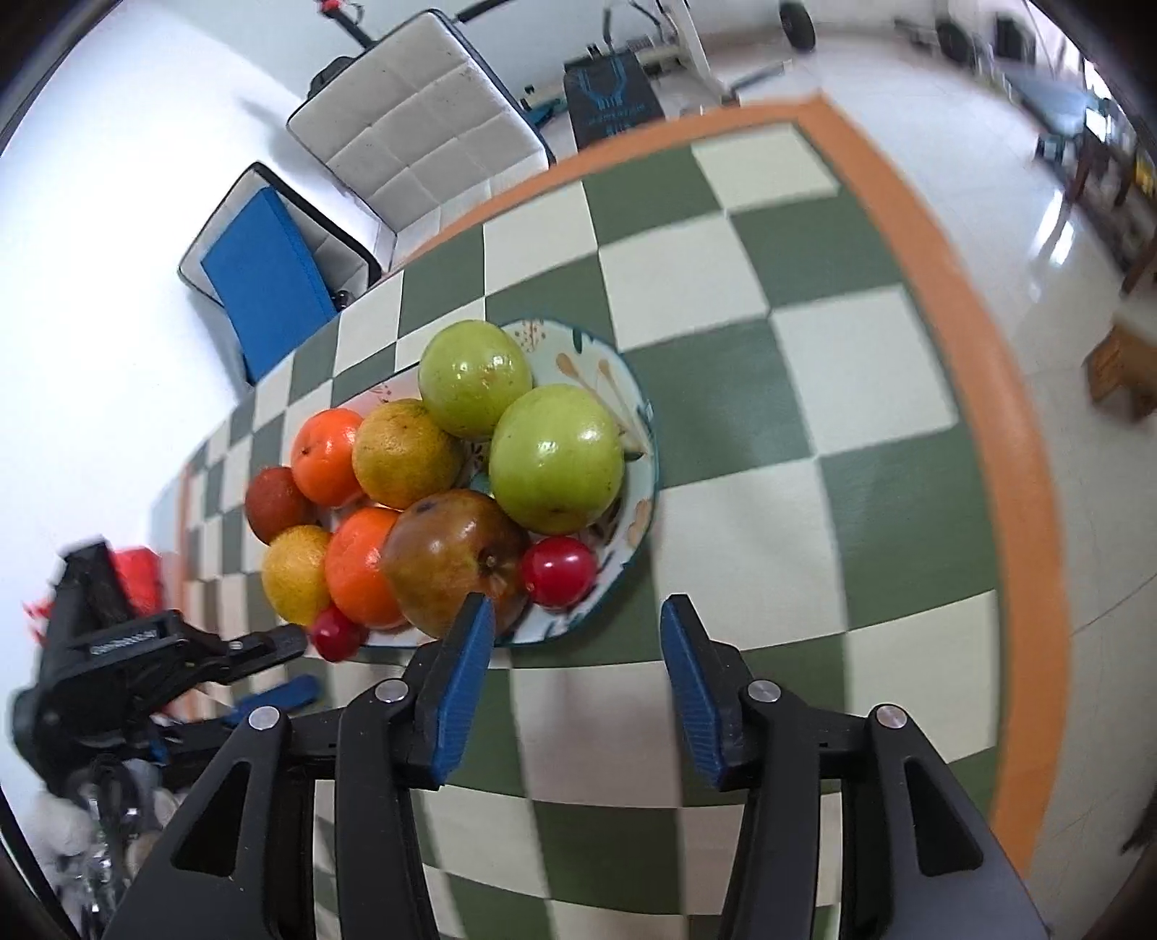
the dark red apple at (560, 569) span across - 2.9 centimetres.
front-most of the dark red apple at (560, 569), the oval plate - The dark red apple.
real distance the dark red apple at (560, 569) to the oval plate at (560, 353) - 10.4 centimetres.
